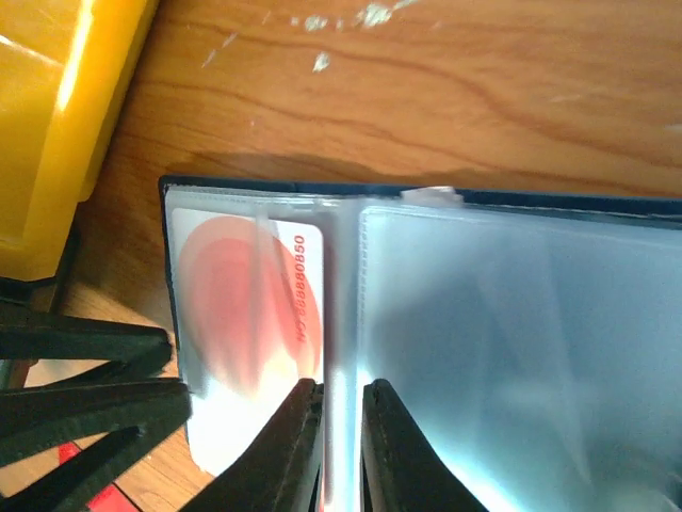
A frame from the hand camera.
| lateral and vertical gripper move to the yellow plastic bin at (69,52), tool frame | left: 64mm; up: 70mm |
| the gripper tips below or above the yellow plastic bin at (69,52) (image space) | below |
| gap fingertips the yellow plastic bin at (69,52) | 101mm |
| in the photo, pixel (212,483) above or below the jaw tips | below |
